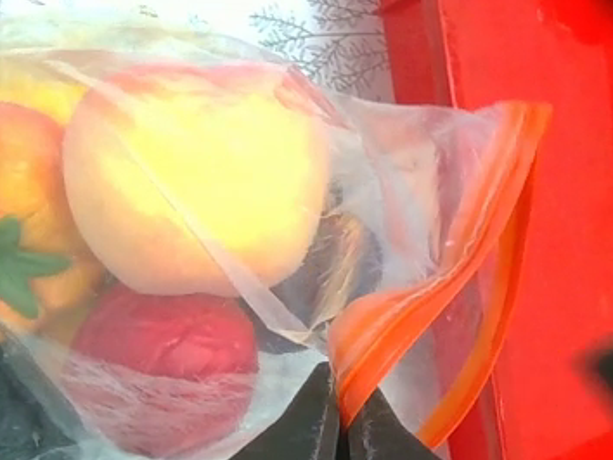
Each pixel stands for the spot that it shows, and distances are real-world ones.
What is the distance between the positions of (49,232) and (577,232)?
0.350m

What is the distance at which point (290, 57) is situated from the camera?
14.58 inches

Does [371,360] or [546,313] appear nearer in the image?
[371,360]

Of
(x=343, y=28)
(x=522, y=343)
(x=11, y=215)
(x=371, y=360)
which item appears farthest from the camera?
(x=522, y=343)

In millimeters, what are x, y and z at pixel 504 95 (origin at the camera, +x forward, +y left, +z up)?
(426, -124, 83)

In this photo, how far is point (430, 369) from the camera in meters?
0.398

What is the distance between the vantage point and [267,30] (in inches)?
14.38

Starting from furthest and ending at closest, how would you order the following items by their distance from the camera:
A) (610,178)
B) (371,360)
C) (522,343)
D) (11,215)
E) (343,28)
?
1. (610,178)
2. (522,343)
3. (343,28)
4. (11,215)
5. (371,360)

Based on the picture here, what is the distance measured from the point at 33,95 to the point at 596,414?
41.1 centimetres

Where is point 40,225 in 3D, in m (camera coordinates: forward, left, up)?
(0.229, 0.087, 0.001)

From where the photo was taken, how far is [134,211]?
0.225 meters

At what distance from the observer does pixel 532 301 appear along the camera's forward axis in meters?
0.436

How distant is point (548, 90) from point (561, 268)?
0.384 ft

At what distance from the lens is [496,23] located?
0.424 meters

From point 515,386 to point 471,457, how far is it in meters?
0.075

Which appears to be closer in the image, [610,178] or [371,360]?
[371,360]

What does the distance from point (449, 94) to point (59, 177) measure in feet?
0.592

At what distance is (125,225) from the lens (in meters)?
0.226

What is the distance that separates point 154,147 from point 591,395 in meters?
0.372

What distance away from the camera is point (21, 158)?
0.228m

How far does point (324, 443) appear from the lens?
95 millimetres

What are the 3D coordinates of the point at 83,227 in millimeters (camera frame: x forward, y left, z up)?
(229, 73, 0)
